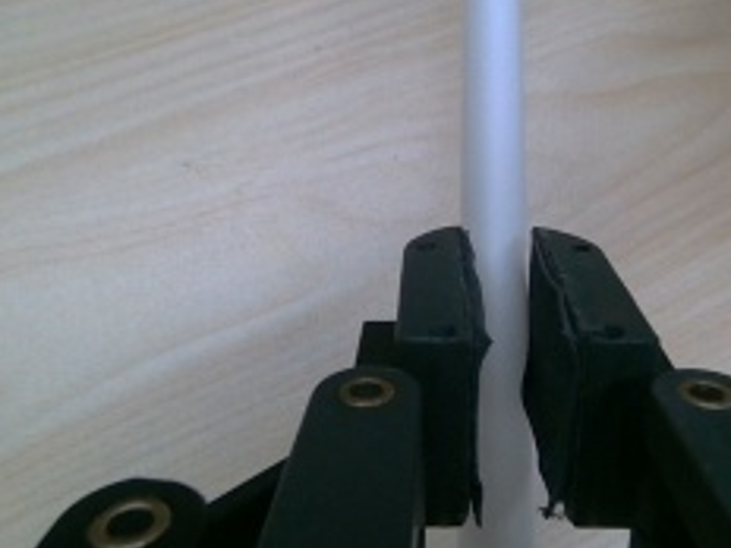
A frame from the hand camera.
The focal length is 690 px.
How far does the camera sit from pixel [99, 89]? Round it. In camera coordinates, pixel [99, 89] has a depth of 0.19 m.
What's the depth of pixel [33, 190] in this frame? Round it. Relative to the camera, pixel [33, 190] sits at a depth of 0.18 m.
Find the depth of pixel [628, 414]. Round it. Pixel [628, 414] has a depth from the camera of 0.08 m.
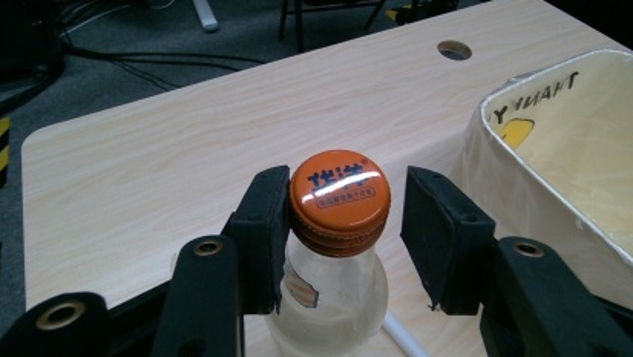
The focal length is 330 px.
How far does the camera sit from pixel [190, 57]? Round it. In camera coordinates, pixel [190, 57] has a depth of 1.45 m.
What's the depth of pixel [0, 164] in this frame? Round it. Relative to the camera, pixel [0, 164] sits at a depth of 1.10 m.
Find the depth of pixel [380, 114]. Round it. Pixel [380, 114] has a depth from the camera of 0.40 m.
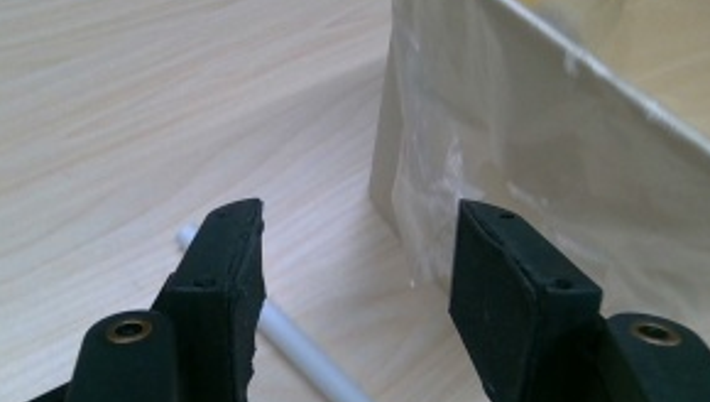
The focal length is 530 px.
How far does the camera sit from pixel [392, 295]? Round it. In camera coordinates, pixel [392, 295] has a depth of 0.25 m.
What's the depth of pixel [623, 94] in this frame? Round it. Relative to the camera, pixel [623, 94] sits at a depth of 0.13 m.
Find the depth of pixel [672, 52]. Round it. Pixel [672, 52] has a depth from the camera of 0.27 m.
